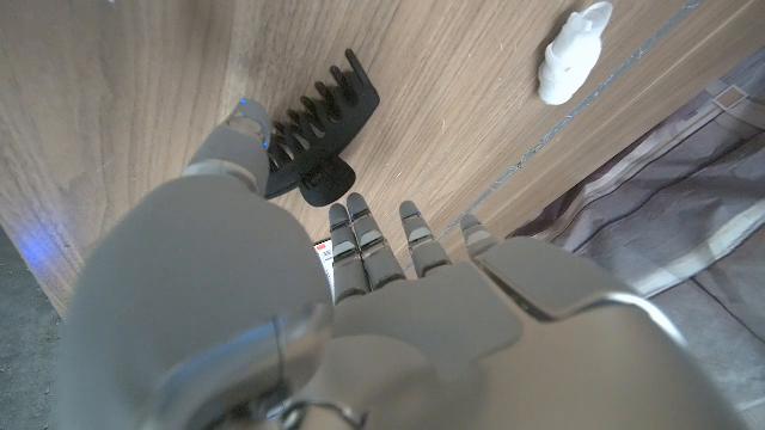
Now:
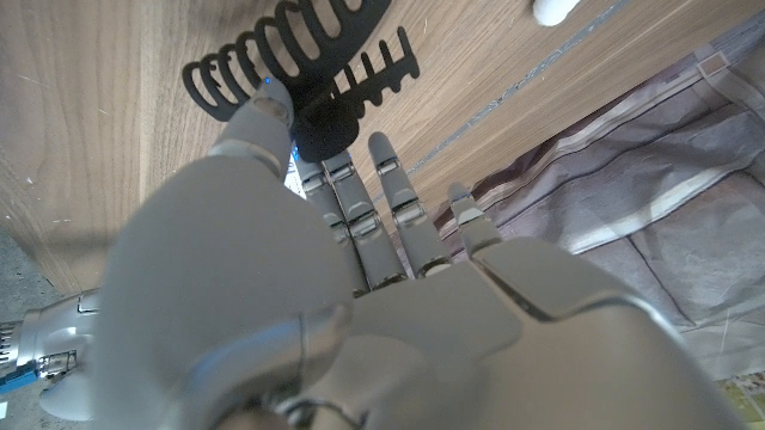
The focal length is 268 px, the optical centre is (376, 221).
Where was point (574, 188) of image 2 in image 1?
[614, 232]
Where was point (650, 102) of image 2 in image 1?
[674, 139]
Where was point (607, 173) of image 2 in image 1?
[647, 213]
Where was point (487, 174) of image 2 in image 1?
[516, 227]
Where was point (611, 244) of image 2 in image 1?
[674, 289]
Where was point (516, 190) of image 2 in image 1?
[552, 240]
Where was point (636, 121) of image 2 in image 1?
[664, 158]
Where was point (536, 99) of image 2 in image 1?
[554, 157]
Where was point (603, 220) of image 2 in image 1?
[656, 263]
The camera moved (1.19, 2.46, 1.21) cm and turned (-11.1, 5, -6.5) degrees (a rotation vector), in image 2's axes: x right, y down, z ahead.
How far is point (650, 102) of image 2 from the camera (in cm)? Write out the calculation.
Same point in image 1: (674, 139)
Lens distortion: small, but non-square pixels can throw off triangulation
Depth ~ 44.3 cm
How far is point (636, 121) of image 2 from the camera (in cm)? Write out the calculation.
Same point in image 1: (664, 158)
Lens distortion: small, but non-square pixels can throw off triangulation
Depth ~ 46.1 cm
